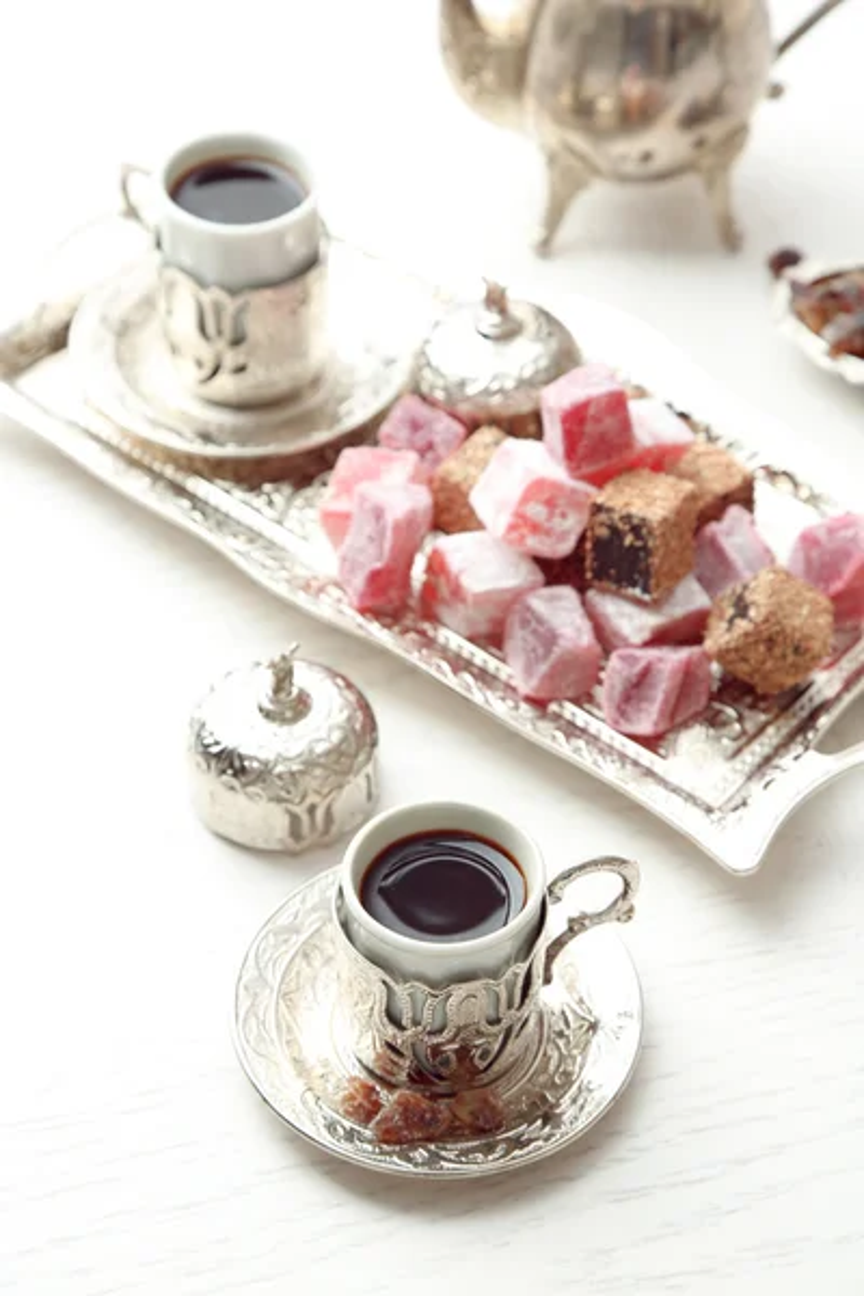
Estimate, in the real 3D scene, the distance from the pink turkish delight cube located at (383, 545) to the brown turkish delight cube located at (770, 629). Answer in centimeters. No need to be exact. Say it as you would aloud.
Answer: Twelve centimetres.
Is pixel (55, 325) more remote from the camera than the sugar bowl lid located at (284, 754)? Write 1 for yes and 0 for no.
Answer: 1
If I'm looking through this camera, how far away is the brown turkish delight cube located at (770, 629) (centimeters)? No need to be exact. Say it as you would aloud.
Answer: Ninety-one centimetres.
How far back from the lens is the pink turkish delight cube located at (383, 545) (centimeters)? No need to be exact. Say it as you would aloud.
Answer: Ninety-four centimetres.
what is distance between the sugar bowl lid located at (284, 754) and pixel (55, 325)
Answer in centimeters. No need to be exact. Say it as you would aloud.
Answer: Twenty-six centimetres.
